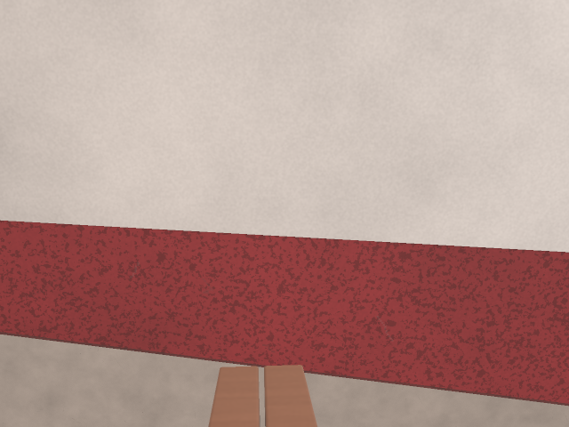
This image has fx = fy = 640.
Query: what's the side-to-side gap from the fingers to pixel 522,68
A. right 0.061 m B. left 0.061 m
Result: A.
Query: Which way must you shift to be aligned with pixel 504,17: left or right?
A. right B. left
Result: A.
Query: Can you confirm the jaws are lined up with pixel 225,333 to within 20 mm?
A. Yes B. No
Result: B.
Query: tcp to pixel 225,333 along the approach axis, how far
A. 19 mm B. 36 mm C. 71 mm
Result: C.
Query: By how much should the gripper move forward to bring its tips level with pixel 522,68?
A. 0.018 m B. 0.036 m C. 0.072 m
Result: C.
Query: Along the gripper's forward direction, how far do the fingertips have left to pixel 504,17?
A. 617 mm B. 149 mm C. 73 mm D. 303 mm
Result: C.
